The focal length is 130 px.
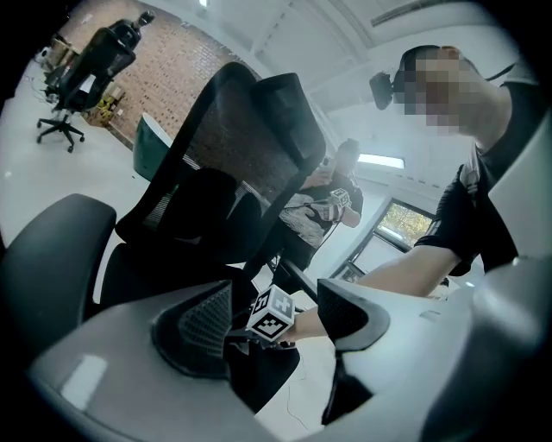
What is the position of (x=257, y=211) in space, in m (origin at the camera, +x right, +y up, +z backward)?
(-0.071, 0.027, -0.479)

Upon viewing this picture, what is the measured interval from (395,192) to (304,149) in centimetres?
297.7

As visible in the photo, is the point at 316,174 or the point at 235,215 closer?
the point at 235,215

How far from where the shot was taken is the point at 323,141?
0.45 metres

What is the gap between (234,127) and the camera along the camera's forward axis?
0.987 ft

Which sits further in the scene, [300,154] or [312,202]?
[312,202]

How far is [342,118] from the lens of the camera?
187.8 centimetres

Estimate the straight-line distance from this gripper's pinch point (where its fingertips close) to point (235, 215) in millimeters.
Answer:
346

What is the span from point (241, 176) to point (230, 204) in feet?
0.30

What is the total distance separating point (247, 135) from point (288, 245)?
2.353ft

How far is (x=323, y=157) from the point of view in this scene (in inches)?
18.53

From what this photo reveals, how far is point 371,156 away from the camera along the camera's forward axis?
1702mm

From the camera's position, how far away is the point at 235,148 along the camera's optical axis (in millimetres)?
330

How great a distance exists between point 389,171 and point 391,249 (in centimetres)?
160.6

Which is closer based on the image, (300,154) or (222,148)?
(222,148)

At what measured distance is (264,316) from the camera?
0.689 ft

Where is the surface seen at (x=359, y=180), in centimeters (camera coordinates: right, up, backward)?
(205.8, 95.4, -286.9)

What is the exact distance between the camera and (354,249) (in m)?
2.34

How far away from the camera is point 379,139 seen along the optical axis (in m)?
1.71

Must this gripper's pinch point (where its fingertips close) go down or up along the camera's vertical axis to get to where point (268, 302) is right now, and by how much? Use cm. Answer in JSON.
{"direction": "down", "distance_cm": 10.6}

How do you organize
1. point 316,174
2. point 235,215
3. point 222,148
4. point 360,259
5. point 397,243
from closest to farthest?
point 222,148, point 235,215, point 316,174, point 397,243, point 360,259

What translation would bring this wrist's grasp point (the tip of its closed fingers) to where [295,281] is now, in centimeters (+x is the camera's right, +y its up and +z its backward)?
(6.1, -17.6, -33.7)

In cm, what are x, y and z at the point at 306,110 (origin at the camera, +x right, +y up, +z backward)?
(10.5, 38.0, -37.5)

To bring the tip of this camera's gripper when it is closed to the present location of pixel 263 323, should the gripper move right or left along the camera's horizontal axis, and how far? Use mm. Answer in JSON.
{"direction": "left", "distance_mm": 33}

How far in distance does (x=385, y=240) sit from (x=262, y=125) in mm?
2860

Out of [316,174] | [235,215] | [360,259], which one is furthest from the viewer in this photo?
[360,259]

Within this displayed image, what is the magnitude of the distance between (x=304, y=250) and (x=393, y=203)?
277.5 cm
